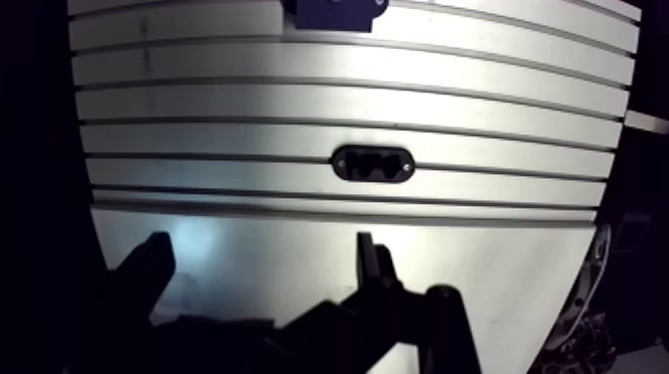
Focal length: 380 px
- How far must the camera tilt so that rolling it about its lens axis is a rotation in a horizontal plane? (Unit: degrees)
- 23°
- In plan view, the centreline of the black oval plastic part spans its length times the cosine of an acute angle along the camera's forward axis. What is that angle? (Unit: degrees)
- 90°
